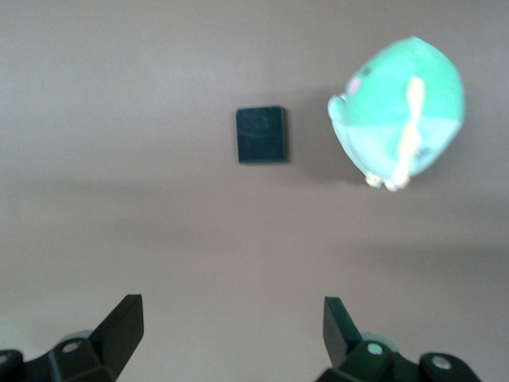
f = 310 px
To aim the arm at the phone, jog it 0.9 in right and 4.4 in up.
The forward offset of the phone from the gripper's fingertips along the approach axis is 12.1 in.
